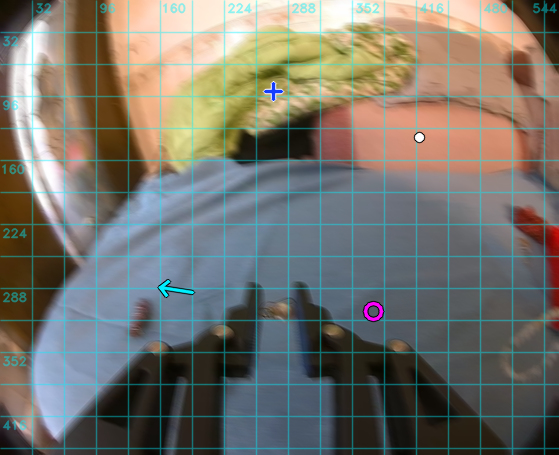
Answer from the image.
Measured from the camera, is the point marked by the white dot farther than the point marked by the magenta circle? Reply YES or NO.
YES.

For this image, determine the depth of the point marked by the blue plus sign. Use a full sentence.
The distance from the camera to the point marked by the blue plus sign is 0.53 meters.

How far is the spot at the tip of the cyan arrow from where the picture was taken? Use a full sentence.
From the viewpoint of this photo, the spot at the tip of the cyan arrow is 0.26 meters away.

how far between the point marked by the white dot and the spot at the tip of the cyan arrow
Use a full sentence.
The 3D distance between the point marked by the white dot and the spot at the tip of the cyan arrow comes to 0.65 meters.

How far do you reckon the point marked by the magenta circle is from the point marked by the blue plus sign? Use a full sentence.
Measured point to point, the point marked by the magenta circle and the point marked by the blue plus sign are 0.61 meters apart.

